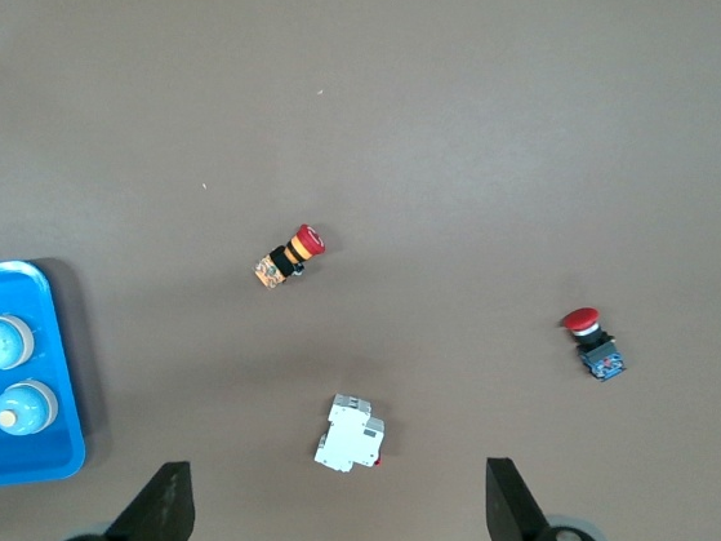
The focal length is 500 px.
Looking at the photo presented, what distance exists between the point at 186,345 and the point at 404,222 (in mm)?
297

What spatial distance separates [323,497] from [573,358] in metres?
0.349

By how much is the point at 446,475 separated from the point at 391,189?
0.352m

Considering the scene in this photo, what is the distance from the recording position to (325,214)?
571 mm

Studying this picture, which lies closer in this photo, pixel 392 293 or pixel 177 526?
pixel 177 526

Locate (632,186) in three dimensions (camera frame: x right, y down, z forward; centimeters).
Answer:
(30.3, -9.3, 54.8)

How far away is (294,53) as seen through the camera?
21.74 inches

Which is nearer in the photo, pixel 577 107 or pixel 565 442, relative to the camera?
pixel 577 107

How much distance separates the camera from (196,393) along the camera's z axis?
1.984ft

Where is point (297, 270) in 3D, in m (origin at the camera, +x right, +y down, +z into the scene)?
(-0.070, 0.000, 0.557)

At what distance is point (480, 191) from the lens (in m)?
0.559

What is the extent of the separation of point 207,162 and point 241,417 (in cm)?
30.5

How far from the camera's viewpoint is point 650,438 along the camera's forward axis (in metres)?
0.581

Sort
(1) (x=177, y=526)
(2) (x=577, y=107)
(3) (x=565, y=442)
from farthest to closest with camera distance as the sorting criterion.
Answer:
(3) (x=565, y=442) → (2) (x=577, y=107) → (1) (x=177, y=526)

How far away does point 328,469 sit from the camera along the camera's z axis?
1.993 ft

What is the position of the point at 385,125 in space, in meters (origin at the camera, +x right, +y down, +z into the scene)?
(0.027, -0.159, 0.556)

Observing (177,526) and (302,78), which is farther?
(302,78)

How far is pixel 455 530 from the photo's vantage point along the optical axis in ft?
1.994

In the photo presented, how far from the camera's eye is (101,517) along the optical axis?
2.072 feet

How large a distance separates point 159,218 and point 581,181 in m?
0.480

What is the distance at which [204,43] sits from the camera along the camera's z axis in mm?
556

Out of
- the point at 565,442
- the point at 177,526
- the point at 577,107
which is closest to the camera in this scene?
the point at 177,526

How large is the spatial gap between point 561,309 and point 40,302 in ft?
2.011
